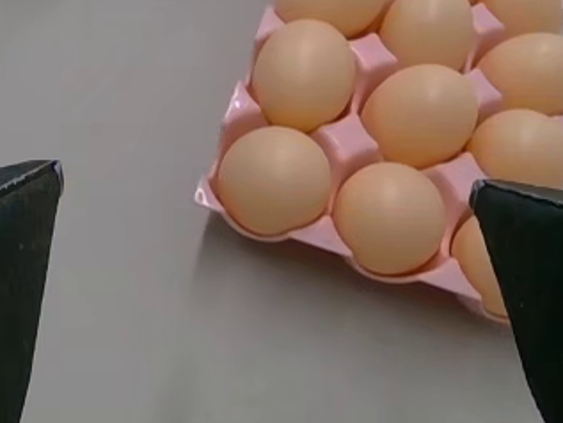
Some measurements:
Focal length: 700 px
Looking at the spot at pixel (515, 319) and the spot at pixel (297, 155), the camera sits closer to the spot at pixel (515, 319).
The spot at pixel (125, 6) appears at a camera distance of 0.324 m.
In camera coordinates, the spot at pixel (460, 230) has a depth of 0.257 m.
